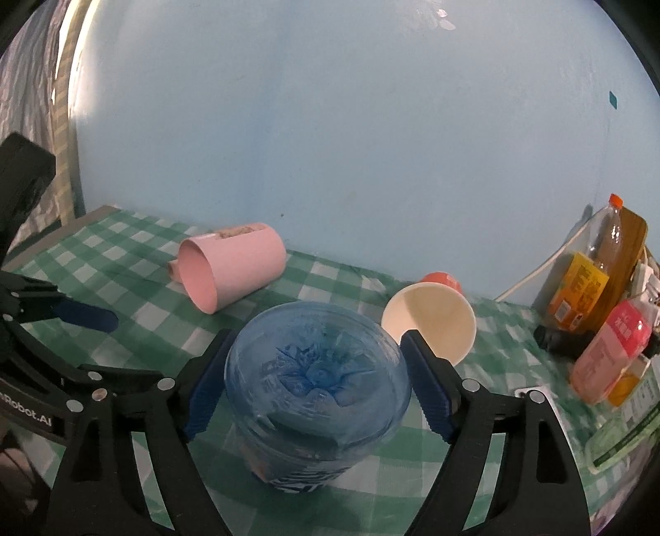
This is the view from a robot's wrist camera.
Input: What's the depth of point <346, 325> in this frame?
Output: Approx. 9.8 cm.
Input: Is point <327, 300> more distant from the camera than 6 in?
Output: Yes.
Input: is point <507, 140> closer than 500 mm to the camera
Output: Yes.
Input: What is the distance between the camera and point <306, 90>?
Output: Approx. 26.9 cm.
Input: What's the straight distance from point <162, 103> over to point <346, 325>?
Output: Approx. 44.3 cm.
